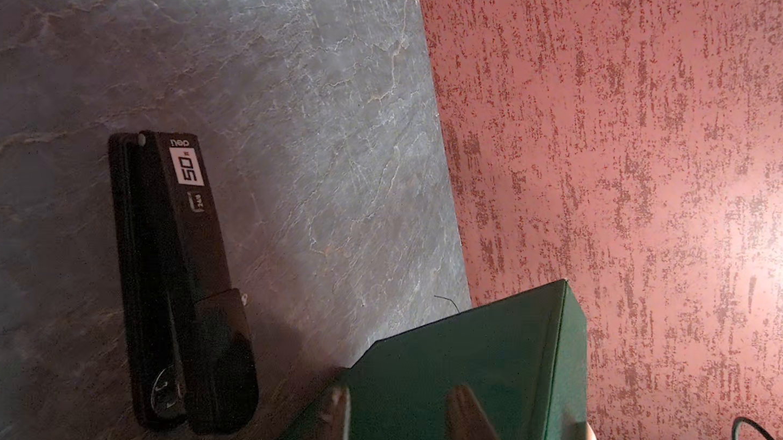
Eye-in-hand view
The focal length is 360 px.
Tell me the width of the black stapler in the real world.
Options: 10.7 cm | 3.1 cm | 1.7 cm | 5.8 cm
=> 5.8 cm
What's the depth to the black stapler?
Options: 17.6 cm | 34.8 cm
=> 17.6 cm
